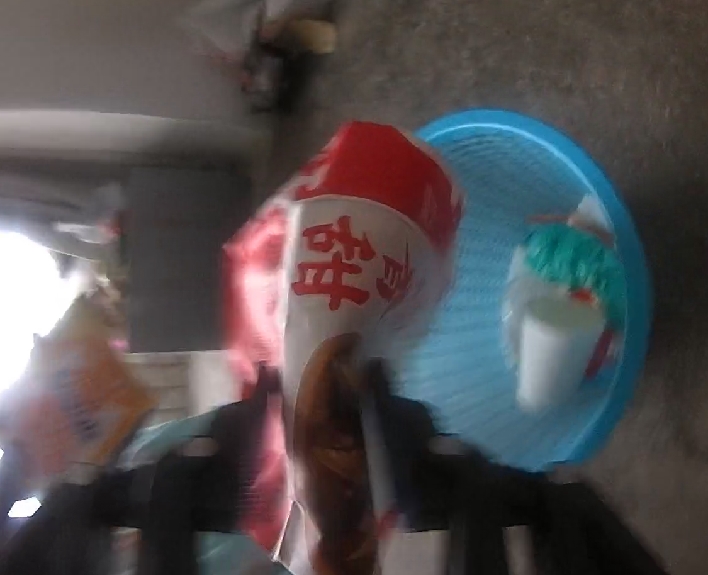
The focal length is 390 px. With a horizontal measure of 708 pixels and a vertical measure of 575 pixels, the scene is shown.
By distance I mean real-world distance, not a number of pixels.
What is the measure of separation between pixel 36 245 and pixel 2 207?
0.197m

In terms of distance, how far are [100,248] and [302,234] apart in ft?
4.345

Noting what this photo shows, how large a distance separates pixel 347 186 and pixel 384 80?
0.616 metres

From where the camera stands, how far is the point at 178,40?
3.014 ft

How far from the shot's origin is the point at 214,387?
5.527 feet

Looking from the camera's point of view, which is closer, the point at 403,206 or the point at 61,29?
the point at 403,206

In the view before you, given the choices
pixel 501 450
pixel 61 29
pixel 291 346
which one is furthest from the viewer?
pixel 61 29

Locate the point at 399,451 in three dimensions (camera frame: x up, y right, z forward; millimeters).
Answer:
(-35, 10, 78)

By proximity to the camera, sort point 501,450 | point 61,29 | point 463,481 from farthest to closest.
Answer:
point 61,29 → point 501,450 → point 463,481

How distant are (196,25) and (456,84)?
0.858m

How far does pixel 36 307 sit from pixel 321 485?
250.0 centimetres

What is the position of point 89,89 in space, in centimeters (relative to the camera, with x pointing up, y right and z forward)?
(55.5, -72.2, 79.2)

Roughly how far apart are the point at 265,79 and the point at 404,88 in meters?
0.418

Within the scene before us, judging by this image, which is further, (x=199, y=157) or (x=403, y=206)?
(x=199, y=157)

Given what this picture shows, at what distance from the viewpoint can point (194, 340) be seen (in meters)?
0.987

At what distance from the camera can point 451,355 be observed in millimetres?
333

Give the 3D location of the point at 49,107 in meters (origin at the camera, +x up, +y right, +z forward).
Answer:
(0.493, -0.815, 0.729)

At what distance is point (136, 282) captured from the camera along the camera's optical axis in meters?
0.928

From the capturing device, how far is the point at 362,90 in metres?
0.677

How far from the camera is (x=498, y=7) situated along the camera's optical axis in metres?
0.404

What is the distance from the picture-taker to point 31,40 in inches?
26.38

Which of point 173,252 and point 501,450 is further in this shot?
point 173,252

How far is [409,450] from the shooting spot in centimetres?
7.7
